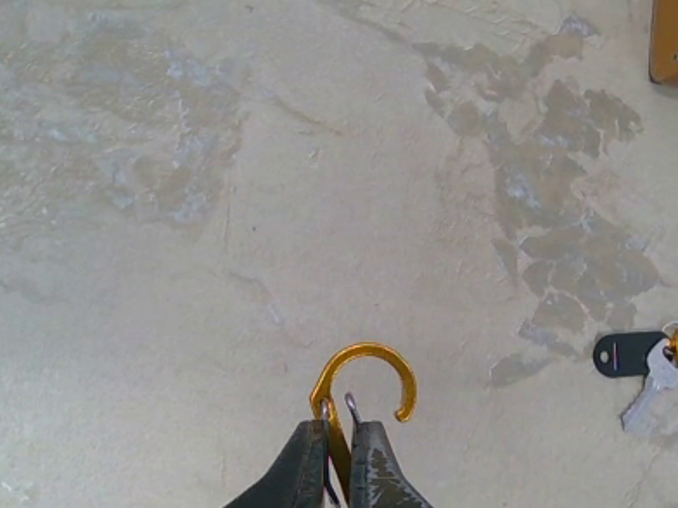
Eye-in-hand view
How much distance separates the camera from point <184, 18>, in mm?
Looks like 307 mm.

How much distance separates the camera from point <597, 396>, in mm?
Looks like 323 mm.

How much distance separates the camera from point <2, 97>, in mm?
Looks like 280 mm.

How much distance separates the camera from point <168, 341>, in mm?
Looks like 276 mm.

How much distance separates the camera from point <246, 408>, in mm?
Looks like 278 mm.

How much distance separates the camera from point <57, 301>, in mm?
Looks like 269 mm.

